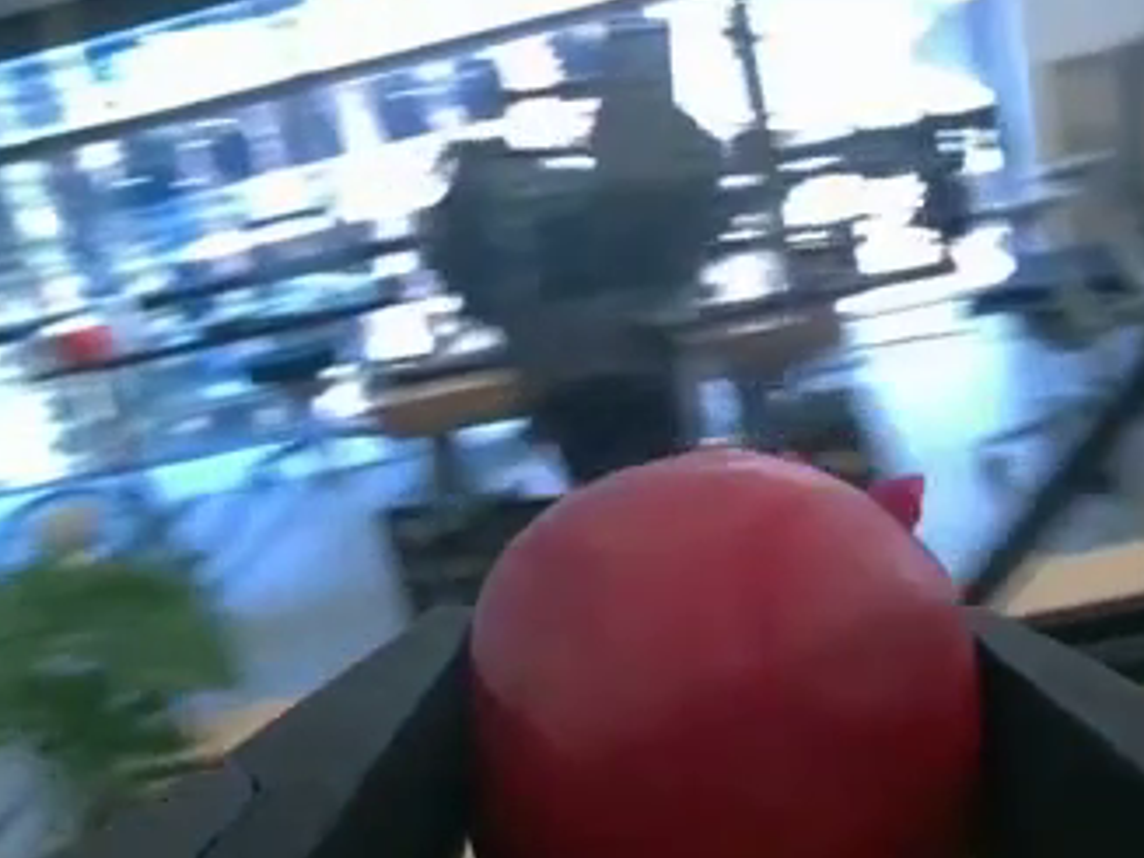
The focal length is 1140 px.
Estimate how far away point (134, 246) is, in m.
4.190
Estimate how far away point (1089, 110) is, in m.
3.407
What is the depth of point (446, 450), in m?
2.008
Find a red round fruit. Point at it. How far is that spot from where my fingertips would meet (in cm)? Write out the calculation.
Where the fingertips would meet: at (728, 660), depth: about 11.0 cm
Red round fruit: at (722, 646), depth: about 8.5 cm
Ahead = object depth - fingertip depth = 8.5 - 11.0 = -2.5 cm
Right of the fingertips: about -0.3 cm
Down from the fingertips: about -0.5 cm
Distance = sqrt(ahead^2 + right^2 + down^2) = sqrt((-2.5)^2 + (-0.3)^2 + (-0.5)^2) = 2.6 cm
